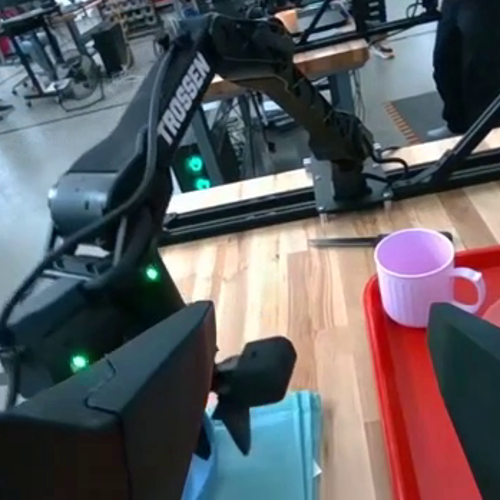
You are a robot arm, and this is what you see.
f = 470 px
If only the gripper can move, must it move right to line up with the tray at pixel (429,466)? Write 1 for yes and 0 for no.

1

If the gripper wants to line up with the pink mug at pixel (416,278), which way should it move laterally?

Right

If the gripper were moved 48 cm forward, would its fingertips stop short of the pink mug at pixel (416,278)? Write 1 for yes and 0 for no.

0

